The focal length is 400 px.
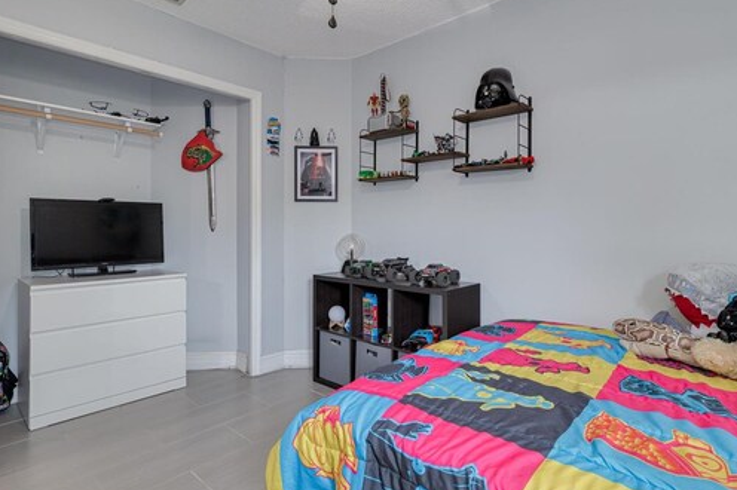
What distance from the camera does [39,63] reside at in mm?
2919

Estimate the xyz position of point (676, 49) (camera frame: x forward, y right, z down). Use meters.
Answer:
(1.81, 1.50, -0.95)

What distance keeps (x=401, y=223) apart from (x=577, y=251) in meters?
1.30

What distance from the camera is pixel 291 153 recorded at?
11.1 ft

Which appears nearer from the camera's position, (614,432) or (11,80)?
(614,432)

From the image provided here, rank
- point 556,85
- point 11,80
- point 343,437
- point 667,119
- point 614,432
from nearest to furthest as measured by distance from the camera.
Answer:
point 614,432 → point 343,437 → point 667,119 → point 556,85 → point 11,80

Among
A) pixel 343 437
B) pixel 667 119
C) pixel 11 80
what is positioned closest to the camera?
pixel 343 437

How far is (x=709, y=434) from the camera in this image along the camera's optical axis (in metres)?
0.92

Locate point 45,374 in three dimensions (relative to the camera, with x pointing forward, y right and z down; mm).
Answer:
(2458, -1882, 756)

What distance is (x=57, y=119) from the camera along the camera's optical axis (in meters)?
2.91

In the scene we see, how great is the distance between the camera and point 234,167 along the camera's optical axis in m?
3.39

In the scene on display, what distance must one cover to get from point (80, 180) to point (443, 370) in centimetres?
315

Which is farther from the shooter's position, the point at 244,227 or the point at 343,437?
the point at 244,227

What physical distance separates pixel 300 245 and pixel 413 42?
1859mm

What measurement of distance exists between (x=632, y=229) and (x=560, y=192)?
42 centimetres

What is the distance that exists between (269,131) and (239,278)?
1241mm

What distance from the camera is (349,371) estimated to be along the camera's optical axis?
2.86 m

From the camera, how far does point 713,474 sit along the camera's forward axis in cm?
77

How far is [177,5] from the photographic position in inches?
103

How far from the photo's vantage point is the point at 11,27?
85.2 inches

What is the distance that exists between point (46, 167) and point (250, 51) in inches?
66.9

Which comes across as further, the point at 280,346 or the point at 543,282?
the point at 280,346

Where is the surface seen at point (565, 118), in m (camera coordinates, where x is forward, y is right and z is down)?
(2.19, 1.13, -0.73)
